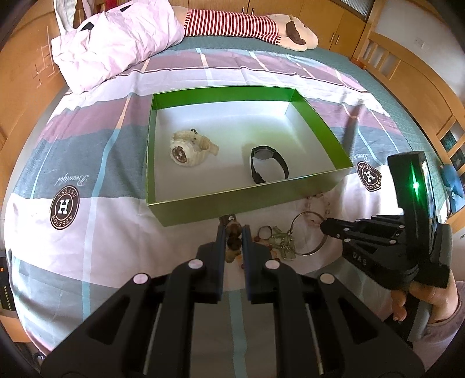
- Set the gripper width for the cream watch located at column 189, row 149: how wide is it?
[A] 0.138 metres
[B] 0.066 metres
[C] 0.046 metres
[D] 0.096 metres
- B
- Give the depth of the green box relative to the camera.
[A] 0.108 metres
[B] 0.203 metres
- B
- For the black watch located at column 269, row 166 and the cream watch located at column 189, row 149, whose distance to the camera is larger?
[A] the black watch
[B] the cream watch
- A
